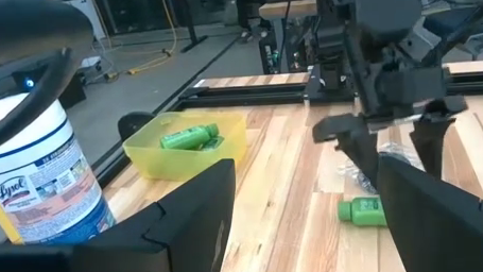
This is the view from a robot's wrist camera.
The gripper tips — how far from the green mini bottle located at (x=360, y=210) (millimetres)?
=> 339 millimetres
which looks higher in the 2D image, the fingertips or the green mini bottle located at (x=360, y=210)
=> the fingertips
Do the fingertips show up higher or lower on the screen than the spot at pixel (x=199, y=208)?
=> higher
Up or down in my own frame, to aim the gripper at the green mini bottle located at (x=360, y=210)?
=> down
